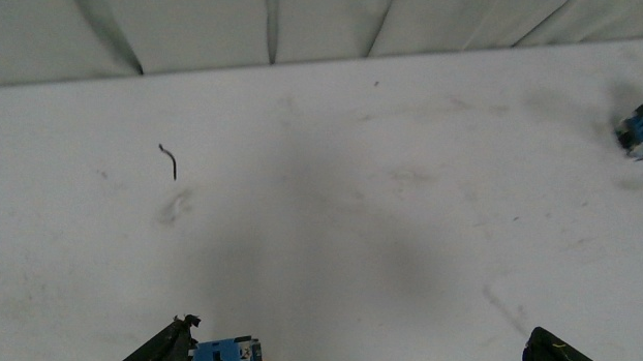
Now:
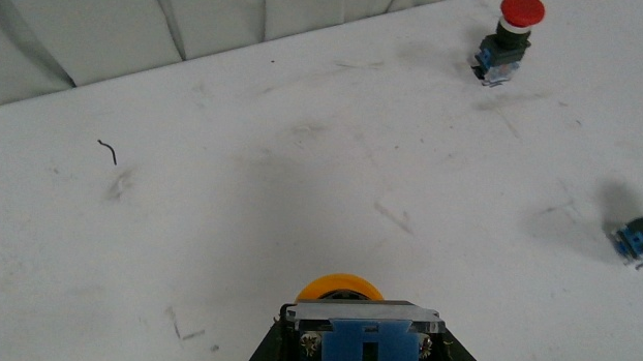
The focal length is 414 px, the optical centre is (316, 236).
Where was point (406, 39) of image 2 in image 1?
[537, 84]
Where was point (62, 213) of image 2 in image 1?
[102, 230]
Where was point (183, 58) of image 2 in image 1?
[271, 61]
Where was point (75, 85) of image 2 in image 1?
[143, 73]
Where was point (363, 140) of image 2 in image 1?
[476, 201]
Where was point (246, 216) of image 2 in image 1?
[324, 276]
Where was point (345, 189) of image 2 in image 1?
[449, 262]
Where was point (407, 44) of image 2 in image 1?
[538, 91]
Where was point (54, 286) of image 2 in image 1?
[78, 323]
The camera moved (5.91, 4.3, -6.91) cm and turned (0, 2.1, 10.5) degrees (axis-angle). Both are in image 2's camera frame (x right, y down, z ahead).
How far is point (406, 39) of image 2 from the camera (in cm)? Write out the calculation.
Same point in image 1: (537, 84)
Lens distortion: small
Without the rotation = (537, 84) rotated by (0, -2.1, -10.5) degrees = (487, 51)
Parallax in x = 487 - 406 = 81 px
Pixels from centre = 487 - 316 = 171 px
Depth = (focal length · move right - pixels from centre · move ahead) / parallax = (414 · 5.91 - 171 · (-6.91)) / 81 = (2446.74 - (-1181.61)) / 81 = 3628.35 / 81 = 44.8 cm
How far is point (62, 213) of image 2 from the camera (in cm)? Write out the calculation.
Same point in image 1: (102, 230)
Lens distortion: small
Without the rotation = (102, 230) rotated by (0, -2.1, -10.5) degrees = (85, 271)
Parallax in y = 271 - 213 = 58 px
Pixels from centre = 271 - 236 = 35 px
Depth = (focal length · move down - pixels from centre · move ahead) / parallax = (414 · 4.3 - 35 · (-6.91)) / 58 = (1780.2 - (-241.85)) / 58 = 2022.05 / 58 = 34.9 cm
